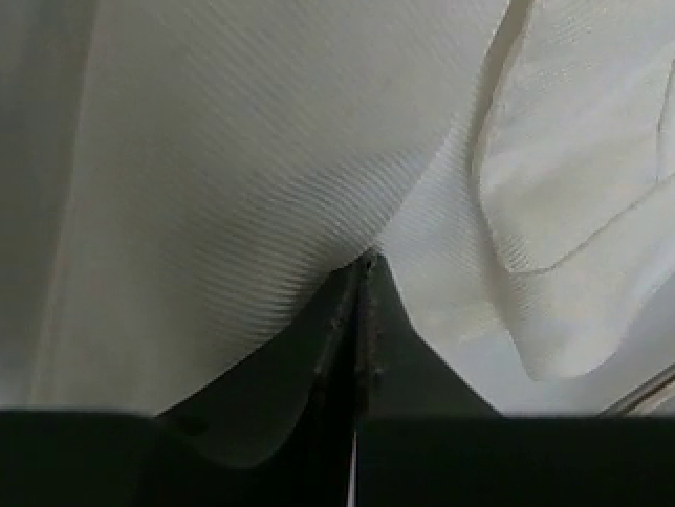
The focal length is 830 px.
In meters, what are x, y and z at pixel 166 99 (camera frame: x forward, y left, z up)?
(0.090, 0.019, 0.017)

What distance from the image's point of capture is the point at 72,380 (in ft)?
0.402

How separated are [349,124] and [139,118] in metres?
0.028

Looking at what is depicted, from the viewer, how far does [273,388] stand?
8.9 cm

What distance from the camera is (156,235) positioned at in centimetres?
10.5

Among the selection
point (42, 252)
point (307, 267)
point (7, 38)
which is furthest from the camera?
point (307, 267)

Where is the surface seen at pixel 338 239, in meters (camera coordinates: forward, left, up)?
(0.124, 0.000, 0.002)

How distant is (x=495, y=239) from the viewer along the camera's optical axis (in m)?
0.139

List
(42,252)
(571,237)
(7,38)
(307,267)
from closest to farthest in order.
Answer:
(7,38), (42,252), (307,267), (571,237)

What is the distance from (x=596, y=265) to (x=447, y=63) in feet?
0.203

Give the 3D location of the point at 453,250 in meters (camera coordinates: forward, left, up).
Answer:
(0.149, -0.021, 0.001)

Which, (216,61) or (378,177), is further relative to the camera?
(378,177)

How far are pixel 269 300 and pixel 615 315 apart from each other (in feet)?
0.246

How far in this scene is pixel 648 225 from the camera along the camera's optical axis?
158mm

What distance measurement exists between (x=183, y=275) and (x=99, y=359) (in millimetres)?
20

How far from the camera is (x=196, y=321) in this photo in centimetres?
12.0

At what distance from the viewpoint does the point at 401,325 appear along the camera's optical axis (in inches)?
4.28

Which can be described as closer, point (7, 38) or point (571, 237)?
point (7, 38)

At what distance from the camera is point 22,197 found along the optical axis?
3.73 inches

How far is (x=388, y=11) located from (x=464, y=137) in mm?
33

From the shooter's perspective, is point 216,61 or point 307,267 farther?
point 307,267

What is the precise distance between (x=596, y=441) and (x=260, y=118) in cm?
7.0

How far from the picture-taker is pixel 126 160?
9.5 cm
